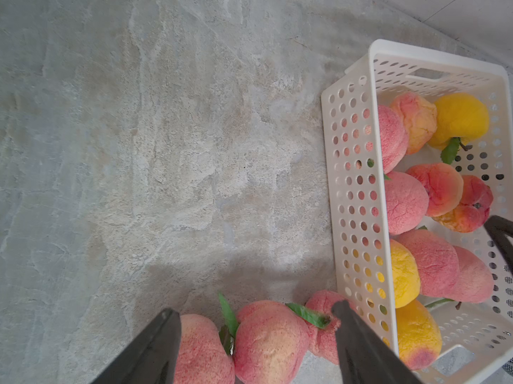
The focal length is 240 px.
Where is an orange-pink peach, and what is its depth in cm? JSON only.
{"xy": [272, 334], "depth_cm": 18.8}
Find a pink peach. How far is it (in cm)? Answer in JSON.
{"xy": [407, 197], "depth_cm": 24.8}
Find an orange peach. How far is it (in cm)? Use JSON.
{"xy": [437, 176], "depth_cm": 27.9}
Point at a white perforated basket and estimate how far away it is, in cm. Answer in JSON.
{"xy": [487, 328], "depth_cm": 32.0}
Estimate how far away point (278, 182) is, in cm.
26.2
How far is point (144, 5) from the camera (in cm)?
21.5
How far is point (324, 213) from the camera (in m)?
0.284
